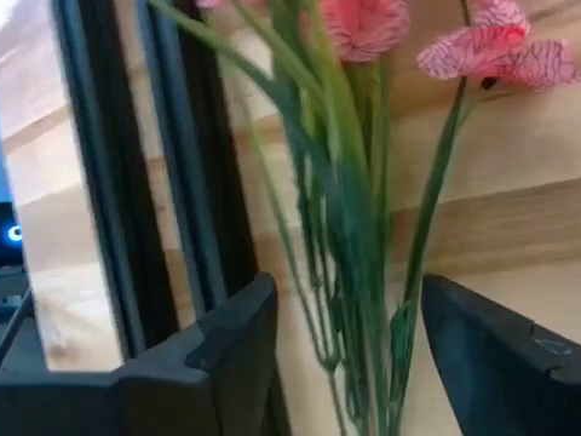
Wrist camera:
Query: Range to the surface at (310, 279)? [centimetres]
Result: about 14.7 centimetres
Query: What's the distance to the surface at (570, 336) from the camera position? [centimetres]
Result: about 10.4 centimetres
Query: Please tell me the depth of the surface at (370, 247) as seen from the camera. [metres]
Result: about 0.126 metres
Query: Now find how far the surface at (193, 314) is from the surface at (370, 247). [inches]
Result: about 3.5 inches
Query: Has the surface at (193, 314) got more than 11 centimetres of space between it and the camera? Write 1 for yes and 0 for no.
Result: 1
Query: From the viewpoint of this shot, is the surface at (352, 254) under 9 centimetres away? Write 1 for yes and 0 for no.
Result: 0
